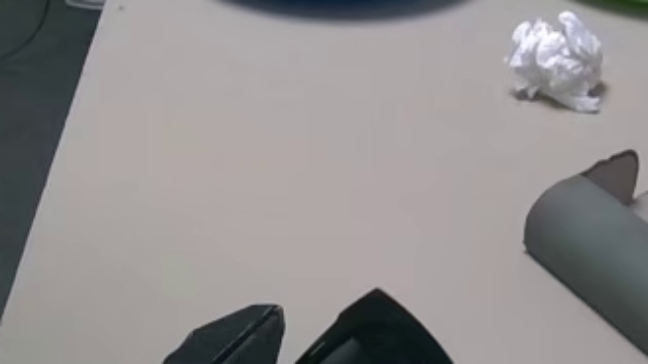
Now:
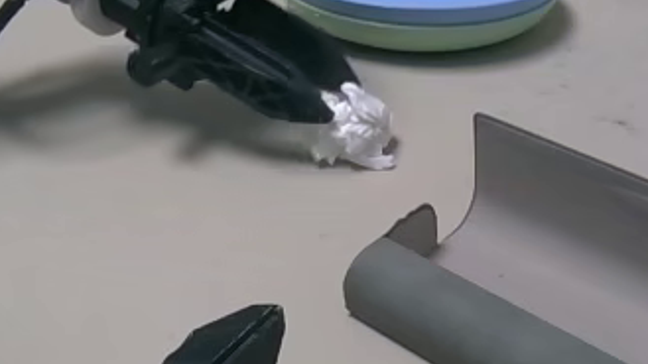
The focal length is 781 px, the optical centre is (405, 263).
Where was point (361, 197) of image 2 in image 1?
[558, 135]
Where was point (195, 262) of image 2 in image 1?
[375, 169]
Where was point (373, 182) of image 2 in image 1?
[573, 122]
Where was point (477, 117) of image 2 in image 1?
out of view
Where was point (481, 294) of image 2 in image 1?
out of view
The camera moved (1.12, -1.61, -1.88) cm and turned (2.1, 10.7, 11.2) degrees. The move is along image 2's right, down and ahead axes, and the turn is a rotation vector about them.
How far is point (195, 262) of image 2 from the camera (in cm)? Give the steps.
In image 1: (375, 169)
Lens distortion: small
Corrected for the turn = (375, 169) rotated by (-2.1, -10.7, -11.2) degrees = (212, 218)
Disparity in y = 218 - 262 = -44 px
Pixels from centre = 218 - 263 = -45 px
Depth = (focal length * move down - pixels from centre * move ahead) / disparity = (781 * (-1.61) - (-45) * (-1.88)) / (-44) = (-1257.41 - 84.6) / (-44) = -1342.01 / (-44) = 30.5 cm
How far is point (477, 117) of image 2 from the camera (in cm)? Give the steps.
In image 1: out of view, so can't triangulate
Depth ~ 30.8 cm
